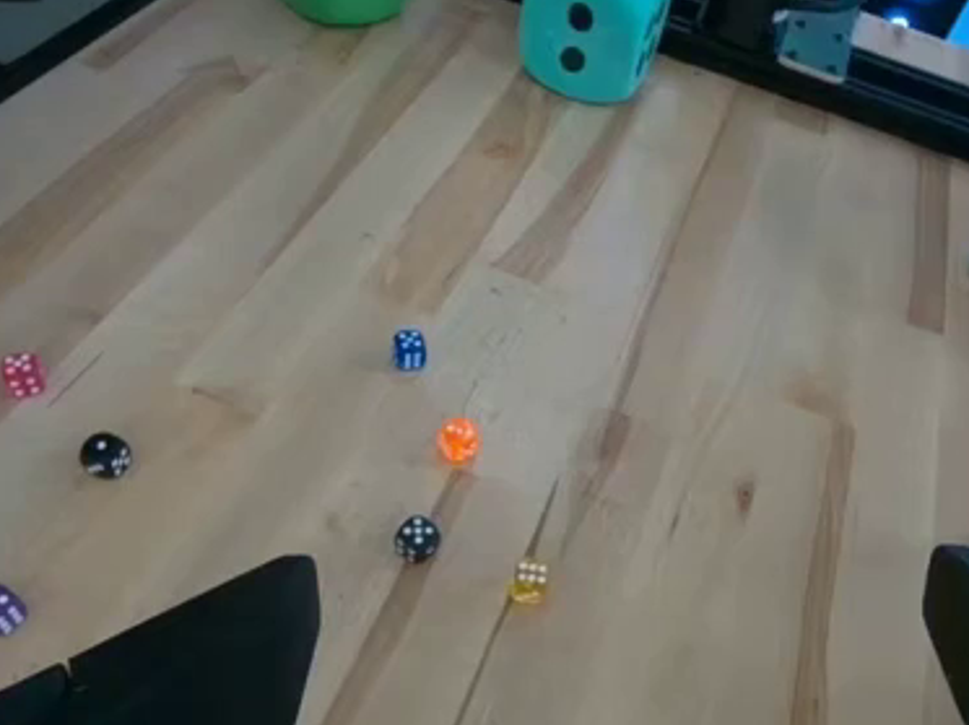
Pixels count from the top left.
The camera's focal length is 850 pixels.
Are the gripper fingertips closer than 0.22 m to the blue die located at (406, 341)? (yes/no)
No
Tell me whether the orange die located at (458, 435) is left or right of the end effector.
Left!
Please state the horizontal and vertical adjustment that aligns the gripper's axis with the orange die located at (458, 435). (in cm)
To line the gripper up with the orange die located at (458, 435) in its own frame, it should move 5.6 cm to the left and 6.7 cm down.
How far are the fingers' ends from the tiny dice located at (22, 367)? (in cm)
33.9 cm, roughly.
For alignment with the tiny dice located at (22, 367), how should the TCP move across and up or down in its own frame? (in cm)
To line the gripper up with the tiny dice located at (22, 367) in its own frame, it should move 23.5 cm to the left and 3.4 cm down.
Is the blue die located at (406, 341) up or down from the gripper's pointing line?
To aim directly at the blue die located at (406, 341), the end effector must shift, in its own frame, down.
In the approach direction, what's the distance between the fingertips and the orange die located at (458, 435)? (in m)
The orange die located at (458, 435) is 0.254 m ahead.
